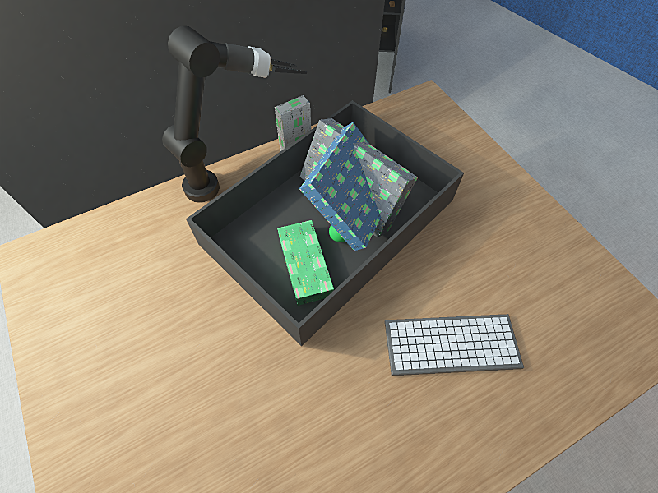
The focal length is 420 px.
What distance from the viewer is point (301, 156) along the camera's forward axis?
122.0 centimetres

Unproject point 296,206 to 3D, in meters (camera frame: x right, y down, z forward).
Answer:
(-0.092, -0.113, 1.194)

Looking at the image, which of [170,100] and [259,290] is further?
[170,100]

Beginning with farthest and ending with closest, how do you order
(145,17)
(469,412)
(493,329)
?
(145,17)
(493,329)
(469,412)

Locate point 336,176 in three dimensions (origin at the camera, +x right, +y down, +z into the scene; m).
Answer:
(0.019, -0.167, 1.003)

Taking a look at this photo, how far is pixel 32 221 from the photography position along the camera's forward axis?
212.0 cm

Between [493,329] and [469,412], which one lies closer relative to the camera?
[469,412]

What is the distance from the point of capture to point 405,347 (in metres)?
0.971

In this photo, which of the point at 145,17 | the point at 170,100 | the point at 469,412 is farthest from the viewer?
the point at 170,100

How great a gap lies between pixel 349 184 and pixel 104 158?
0.968m

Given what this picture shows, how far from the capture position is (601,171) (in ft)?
7.567

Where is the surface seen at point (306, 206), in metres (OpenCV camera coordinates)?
(-0.064, -0.113, 1.194)

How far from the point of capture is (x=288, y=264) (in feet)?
3.448

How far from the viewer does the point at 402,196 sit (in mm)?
1051

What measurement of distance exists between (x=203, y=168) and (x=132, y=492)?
0.766 metres

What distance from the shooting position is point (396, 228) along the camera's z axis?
1158 mm

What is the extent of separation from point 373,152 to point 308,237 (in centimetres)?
27.2

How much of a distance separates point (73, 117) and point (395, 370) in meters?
1.224

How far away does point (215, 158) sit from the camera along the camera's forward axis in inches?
68.58

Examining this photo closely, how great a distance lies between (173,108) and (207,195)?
48.3 cm

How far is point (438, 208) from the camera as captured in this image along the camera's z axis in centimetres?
114.5

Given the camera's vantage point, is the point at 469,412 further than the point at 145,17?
No

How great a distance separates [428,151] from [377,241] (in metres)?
0.283
